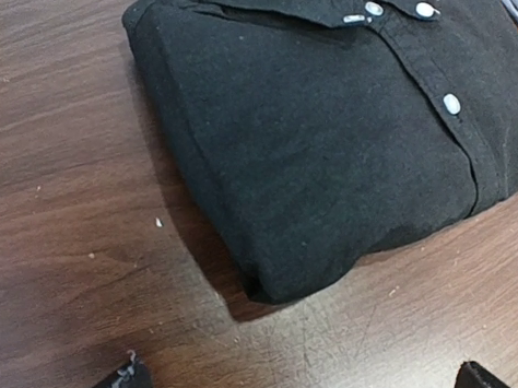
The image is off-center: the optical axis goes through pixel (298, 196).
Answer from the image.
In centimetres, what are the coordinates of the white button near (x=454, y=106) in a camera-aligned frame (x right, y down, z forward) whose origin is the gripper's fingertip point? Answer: (8.7, -10.4, 9.8)
